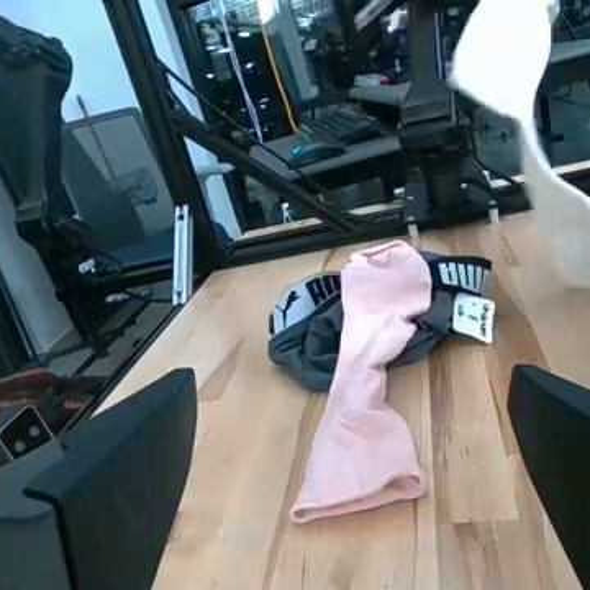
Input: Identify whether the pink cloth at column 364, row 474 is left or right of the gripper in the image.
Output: right
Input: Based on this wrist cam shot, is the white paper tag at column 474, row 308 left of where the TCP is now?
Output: no
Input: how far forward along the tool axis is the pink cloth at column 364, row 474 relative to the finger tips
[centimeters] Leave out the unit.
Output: 17.3
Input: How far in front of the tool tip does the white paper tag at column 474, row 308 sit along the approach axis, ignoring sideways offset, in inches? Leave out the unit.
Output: 12.9
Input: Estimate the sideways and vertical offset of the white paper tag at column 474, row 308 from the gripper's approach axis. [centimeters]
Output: right: 13.1, then down: 11.4
